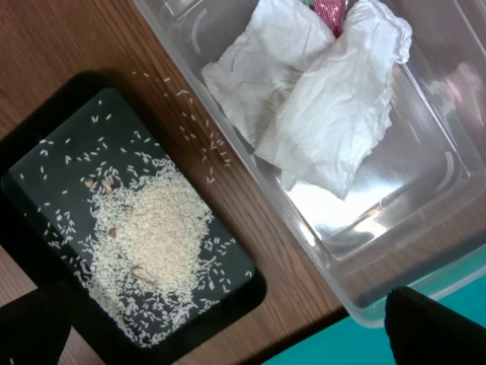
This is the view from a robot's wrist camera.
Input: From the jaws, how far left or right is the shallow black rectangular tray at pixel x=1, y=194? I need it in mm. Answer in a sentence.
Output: The lateral move that lines the hand up with the shallow black rectangular tray at pixel x=1, y=194 is 241 millimeters to the left.
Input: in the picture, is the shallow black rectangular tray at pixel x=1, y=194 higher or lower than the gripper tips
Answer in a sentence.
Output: In the picture, the shallow black rectangular tray at pixel x=1, y=194 appears higher than the gripper tips.
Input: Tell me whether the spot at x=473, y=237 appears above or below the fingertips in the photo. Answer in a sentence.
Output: In the photo, the spot at x=473, y=237 is above the fingertips.
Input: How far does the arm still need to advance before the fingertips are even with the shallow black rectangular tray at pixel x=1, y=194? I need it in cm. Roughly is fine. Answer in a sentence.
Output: Looking down the gripper's axis, the fingertips are behind the shallow black rectangular tray at pixel x=1, y=194 by 23 centimeters.
